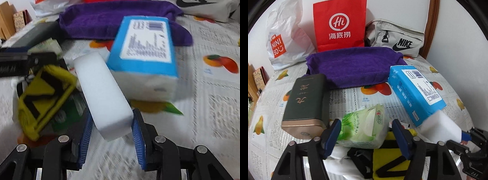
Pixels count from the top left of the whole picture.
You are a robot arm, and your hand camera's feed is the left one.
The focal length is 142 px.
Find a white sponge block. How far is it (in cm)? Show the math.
Position in the image: (102, 90)
Endpoints: (86, 102), (120, 89)
Size in the image = sqrt((120 - 86)**2 + (102 - 89)**2) = 36 px
Physical size ~ 3.0 cm
Distance from the camera = focal length * physical size / size in the image = 142 * 3.0 / 36 = 11.8 cm
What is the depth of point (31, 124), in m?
0.151
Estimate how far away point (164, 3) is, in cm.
37.8
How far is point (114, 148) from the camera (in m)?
0.151
